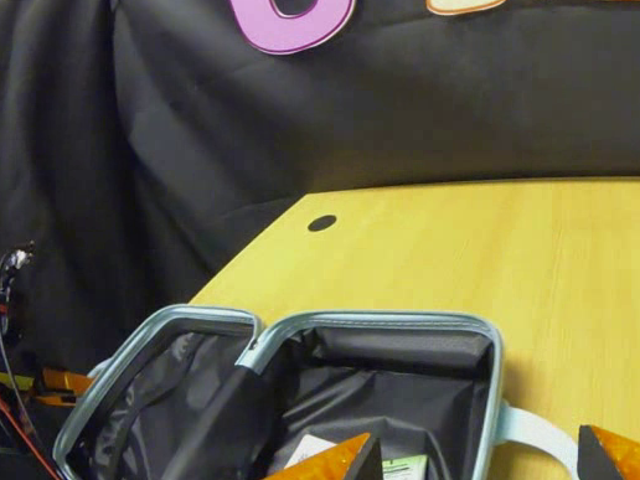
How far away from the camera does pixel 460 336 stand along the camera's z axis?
0.992 ft

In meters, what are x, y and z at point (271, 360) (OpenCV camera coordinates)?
(-0.055, 0.130, 0.380)

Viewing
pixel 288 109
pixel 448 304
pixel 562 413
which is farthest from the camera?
pixel 288 109

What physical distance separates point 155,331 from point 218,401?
214mm

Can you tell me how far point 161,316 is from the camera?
1.678 ft

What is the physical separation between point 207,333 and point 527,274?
0.404m

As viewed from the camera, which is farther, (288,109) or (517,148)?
(288,109)

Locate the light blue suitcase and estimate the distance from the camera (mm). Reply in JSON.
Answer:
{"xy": [491, 396], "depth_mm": 231}

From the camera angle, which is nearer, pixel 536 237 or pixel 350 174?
pixel 536 237

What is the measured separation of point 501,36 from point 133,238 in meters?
0.871

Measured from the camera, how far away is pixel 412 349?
13.07 inches

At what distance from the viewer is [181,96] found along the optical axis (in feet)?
2.611

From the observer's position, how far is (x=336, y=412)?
34.3cm

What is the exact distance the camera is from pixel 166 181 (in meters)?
0.968

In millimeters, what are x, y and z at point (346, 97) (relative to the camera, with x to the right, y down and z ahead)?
(29, -277, 652)

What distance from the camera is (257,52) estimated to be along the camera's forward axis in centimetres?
66.7

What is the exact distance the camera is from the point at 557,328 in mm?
331

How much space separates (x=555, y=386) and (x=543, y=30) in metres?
0.550
